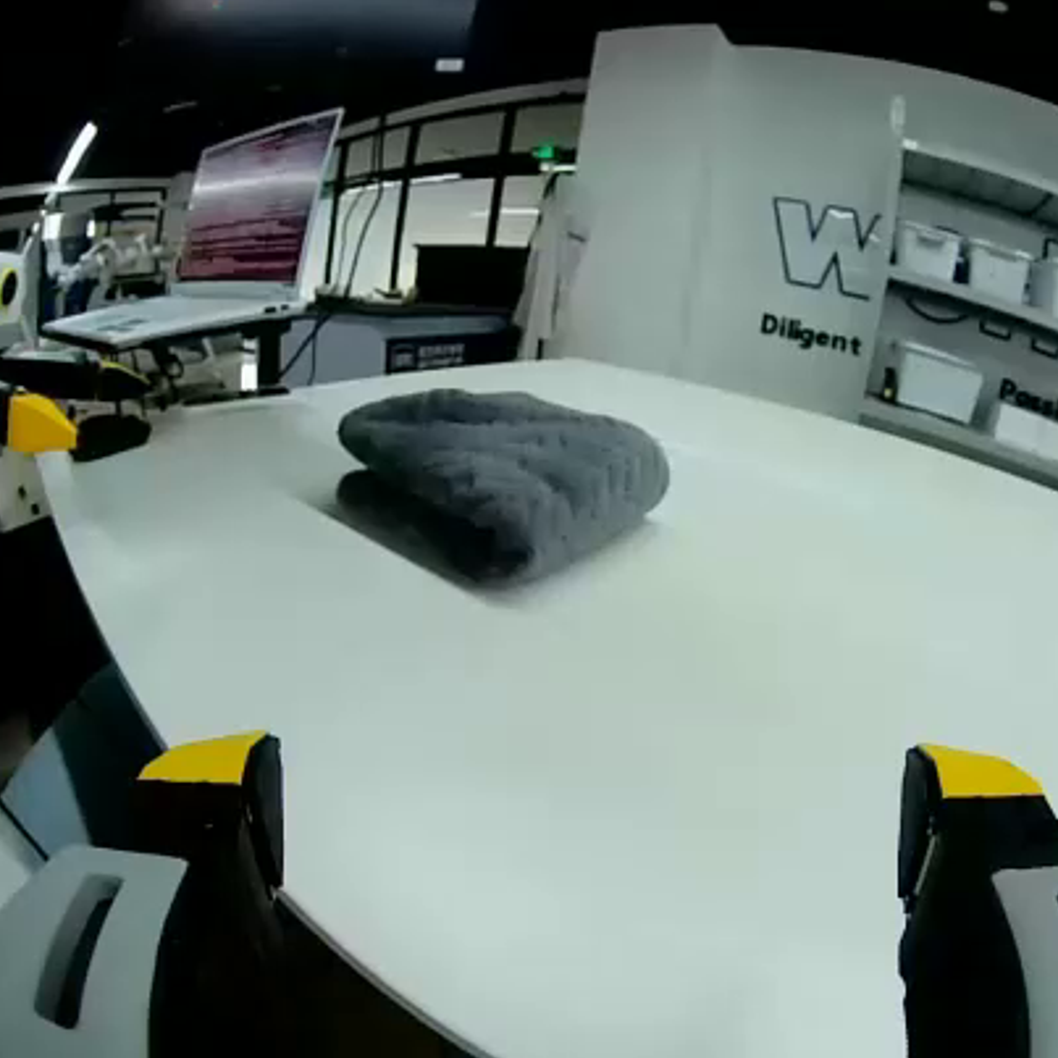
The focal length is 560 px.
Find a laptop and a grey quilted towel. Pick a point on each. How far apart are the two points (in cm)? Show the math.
Laptop: pixel (253, 182), depth ≈ 56.8 cm
Grey quilted towel: pixel (510, 484), depth ≈ 31.0 cm
Gap across the image ≈ 57.9 cm
Depth gap = 56.8 − 31.0 = 25.8 cm
Distance = √(gap across the image² + depth gap²) = √(57.9² + 25.8²) = 63.4 cm
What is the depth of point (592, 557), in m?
0.37
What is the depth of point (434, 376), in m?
0.92
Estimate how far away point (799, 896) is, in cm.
14.1
